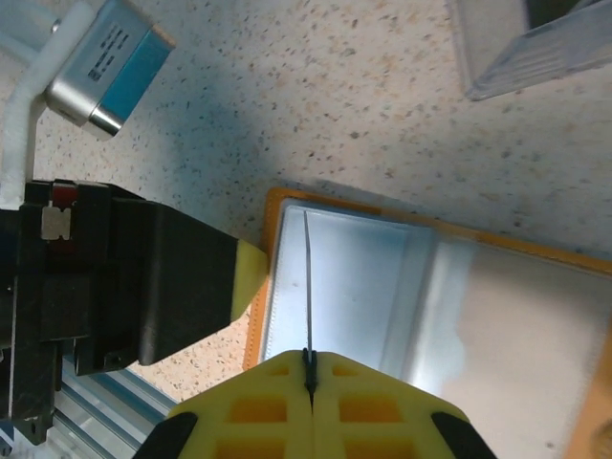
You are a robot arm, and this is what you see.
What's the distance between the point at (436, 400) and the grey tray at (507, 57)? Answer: 13.0 cm
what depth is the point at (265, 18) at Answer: 18.5 cm
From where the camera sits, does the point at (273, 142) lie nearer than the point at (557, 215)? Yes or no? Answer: no
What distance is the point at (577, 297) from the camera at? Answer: 12.9 cm
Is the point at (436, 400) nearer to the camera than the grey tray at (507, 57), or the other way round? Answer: the point at (436, 400)
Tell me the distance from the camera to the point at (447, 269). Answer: 14.6 cm
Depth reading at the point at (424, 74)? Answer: 15.3 cm
